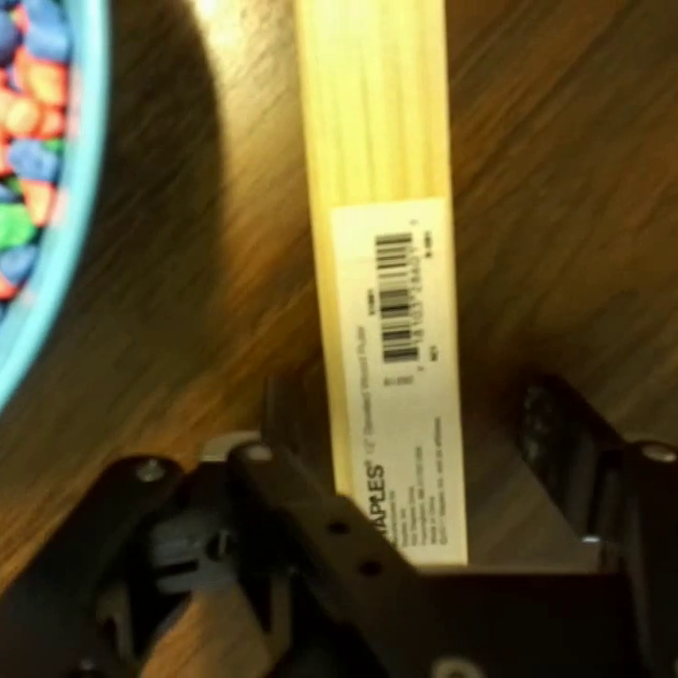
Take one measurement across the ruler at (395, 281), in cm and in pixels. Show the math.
Actual size: about 3.1 cm
Edges: (317, 285), (455, 279)
Apparent size = sqrt((455 - 317)^2 + (285 - 279)^2) = 138 px
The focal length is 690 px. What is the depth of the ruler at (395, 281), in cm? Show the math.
Distance from the camera = focal length * actual size / apparent size = 690 * 3.1 / 138 = 15.5 cm
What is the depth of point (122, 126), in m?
0.15
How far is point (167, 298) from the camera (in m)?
0.16
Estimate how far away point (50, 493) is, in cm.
17.6
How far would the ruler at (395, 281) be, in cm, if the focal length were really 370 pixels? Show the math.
Distance from the camera = focal length * actual size / apparent size = 370 * 3.1 / 138 = 8.3 cm
